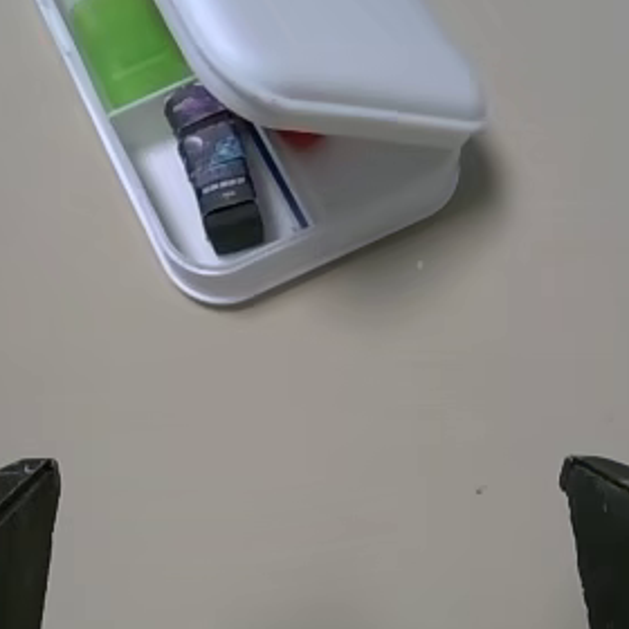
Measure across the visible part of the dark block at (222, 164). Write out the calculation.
Physical size ≈ 1.7 cm
Edge pixels: (188, 177), (248, 156)
Size in the image = sqrt((248 - 188)^2 + (177 - 156)^2) = 64 px
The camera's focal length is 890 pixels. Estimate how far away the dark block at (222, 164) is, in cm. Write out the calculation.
Distance = focal length * physical size / size in the image = 890 * 1.7 / 64 = 23.6 cm
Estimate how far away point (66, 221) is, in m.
0.253
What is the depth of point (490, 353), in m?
0.222
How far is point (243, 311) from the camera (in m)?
0.237
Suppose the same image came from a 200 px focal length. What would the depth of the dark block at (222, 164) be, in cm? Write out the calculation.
Distance = focal length * physical size / size in the image = 200 * 1.7 / 64 = 5.3 cm
